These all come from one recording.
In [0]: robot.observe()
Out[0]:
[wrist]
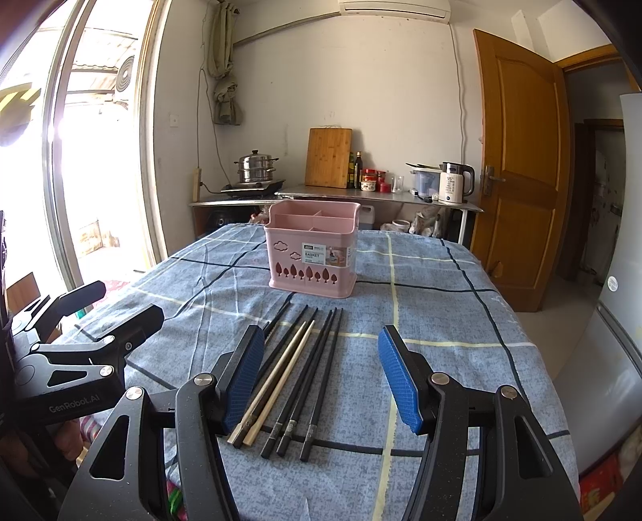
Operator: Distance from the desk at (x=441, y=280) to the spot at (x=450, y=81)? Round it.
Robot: 1.7 m
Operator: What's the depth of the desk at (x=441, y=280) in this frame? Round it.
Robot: 0.4 m
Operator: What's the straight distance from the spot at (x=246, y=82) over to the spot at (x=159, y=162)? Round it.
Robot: 1.0 m
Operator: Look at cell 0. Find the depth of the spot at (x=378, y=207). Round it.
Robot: 1.7 m
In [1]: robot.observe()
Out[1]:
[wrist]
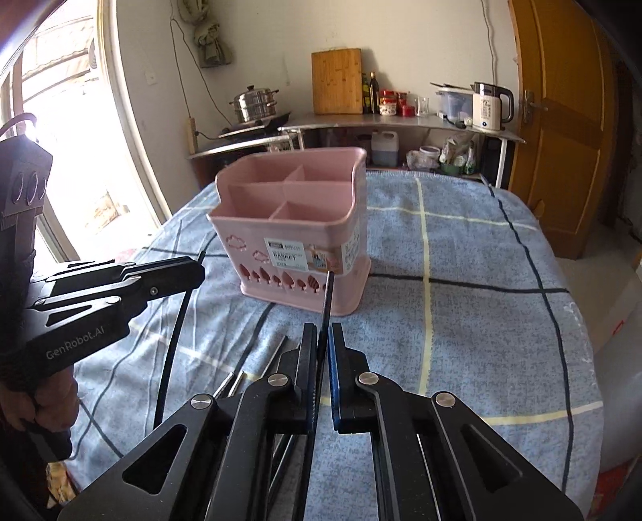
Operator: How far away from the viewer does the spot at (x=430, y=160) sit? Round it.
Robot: 1.2 m
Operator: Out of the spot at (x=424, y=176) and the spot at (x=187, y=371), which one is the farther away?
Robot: the spot at (x=424, y=176)
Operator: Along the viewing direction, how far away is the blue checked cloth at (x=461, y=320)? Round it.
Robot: 0.2 m
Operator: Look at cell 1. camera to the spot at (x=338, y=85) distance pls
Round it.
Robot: 1.1 m
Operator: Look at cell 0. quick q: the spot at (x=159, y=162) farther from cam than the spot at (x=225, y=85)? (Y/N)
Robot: N
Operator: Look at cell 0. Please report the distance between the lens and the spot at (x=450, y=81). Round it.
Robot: 1.2 m
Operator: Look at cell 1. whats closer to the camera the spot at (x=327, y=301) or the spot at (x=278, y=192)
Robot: the spot at (x=327, y=301)
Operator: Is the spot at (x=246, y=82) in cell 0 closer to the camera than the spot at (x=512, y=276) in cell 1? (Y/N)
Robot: N
